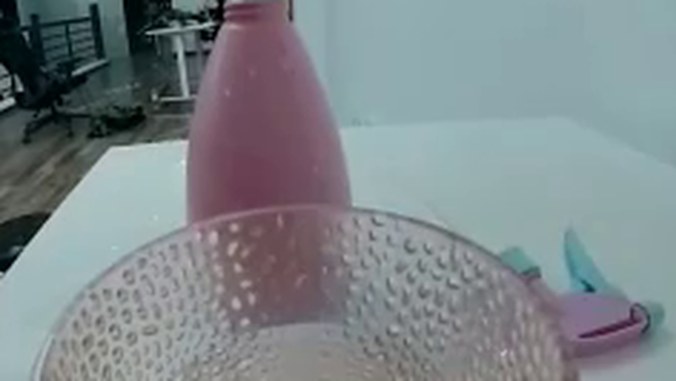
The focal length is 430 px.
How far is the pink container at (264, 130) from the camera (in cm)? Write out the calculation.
Actual span ≈ 5.5 cm
Opposite edges: (197, 113), (325, 98)
Span in the image = √((325 − 197)² + (113 − 98)²) = 129 px
Distance = focal length × actual span ÷ span in the image = 430 × 5.5 ÷ 129 = 18.3 cm
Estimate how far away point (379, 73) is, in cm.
175.8
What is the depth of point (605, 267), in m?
0.244
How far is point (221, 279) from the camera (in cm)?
9.1
